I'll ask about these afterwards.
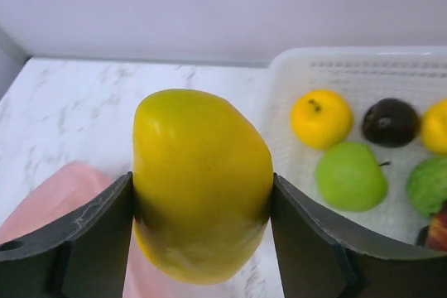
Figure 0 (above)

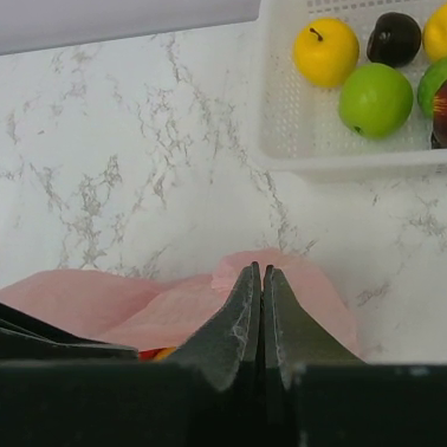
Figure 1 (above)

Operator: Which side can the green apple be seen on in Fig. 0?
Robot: right
